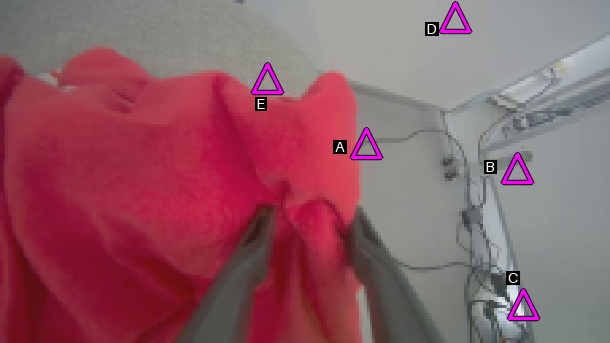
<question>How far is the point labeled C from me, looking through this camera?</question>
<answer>Roughly 75.7 cm</answer>
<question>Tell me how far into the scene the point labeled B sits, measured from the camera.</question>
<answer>Roughly 81.1 cm</answer>
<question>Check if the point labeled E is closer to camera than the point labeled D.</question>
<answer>Yes</answer>
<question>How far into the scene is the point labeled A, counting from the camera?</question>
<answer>Roughly 71.8 cm</answer>
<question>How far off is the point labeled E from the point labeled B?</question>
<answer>Roughly 98.0 cm</answer>
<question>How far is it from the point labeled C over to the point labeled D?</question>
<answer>Roughly 92.3 cm</answer>
